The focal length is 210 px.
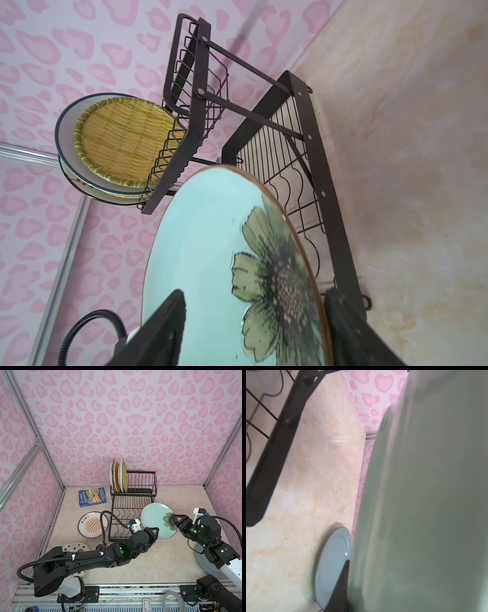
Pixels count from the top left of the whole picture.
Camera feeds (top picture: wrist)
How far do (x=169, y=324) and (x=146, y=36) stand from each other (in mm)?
562

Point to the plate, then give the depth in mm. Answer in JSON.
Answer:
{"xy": [208, 253], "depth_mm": 178}

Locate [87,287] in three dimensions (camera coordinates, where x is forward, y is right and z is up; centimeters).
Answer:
(67.9, -50.3, -31.4)

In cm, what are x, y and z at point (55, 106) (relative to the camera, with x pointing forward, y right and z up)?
(60.6, -53.6, 20.4)

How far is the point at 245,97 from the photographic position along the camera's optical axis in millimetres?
611

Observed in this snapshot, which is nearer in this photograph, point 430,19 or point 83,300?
point 430,19

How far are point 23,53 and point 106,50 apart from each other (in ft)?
0.605

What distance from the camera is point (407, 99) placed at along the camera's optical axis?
0.873ft

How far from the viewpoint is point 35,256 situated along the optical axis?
647 mm

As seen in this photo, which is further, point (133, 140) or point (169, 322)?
point (133, 140)

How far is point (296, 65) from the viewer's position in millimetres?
490

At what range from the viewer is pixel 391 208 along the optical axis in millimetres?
257

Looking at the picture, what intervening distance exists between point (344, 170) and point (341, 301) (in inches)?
11.21

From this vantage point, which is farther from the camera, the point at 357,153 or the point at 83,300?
the point at 83,300

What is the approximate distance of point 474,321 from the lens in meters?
0.181

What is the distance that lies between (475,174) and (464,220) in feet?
0.148

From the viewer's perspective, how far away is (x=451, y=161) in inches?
8.50

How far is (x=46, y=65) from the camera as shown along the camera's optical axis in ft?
1.689
